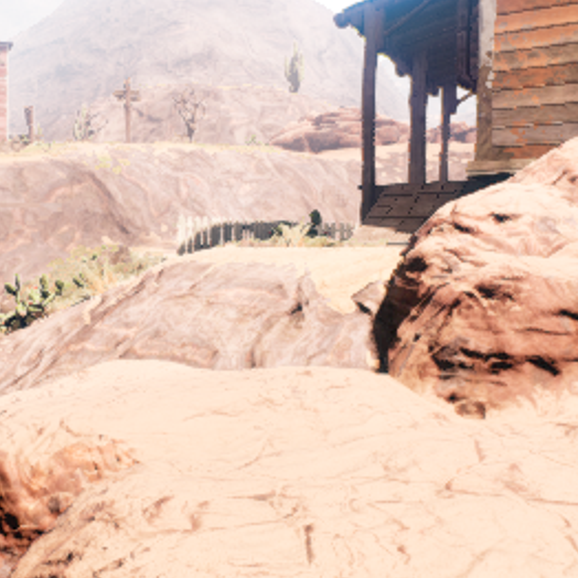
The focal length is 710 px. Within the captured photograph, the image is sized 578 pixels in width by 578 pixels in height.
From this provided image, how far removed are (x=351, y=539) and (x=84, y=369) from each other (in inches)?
142

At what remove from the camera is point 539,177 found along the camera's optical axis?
192 inches

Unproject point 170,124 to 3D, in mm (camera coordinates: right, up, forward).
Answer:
(-9372, 12856, 53890)

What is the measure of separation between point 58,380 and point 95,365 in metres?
0.33

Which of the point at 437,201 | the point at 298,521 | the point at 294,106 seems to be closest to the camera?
the point at 298,521

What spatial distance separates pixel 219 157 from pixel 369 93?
1992 cm

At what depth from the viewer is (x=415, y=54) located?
1390 centimetres

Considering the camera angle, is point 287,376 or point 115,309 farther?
point 115,309

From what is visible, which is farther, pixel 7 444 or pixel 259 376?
pixel 259 376

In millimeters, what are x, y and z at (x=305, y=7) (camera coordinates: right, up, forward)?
(1256, 31780, 80894)

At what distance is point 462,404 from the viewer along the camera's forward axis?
3.56m

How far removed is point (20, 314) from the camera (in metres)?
7.51

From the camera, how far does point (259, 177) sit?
1176 inches

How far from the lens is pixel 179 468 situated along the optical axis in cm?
257

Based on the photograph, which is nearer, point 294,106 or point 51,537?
point 51,537

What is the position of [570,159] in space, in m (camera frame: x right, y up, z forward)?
(1.66, 0.81, 4.83)

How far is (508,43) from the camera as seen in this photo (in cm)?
867

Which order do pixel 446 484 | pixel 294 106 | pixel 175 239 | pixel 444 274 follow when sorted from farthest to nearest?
pixel 294 106 → pixel 175 239 → pixel 444 274 → pixel 446 484

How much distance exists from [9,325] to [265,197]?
21823 millimetres

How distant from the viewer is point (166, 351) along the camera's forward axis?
16.5 feet

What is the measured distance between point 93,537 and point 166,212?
2527 centimetres

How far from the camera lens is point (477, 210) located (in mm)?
4571

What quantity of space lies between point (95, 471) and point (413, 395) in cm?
161
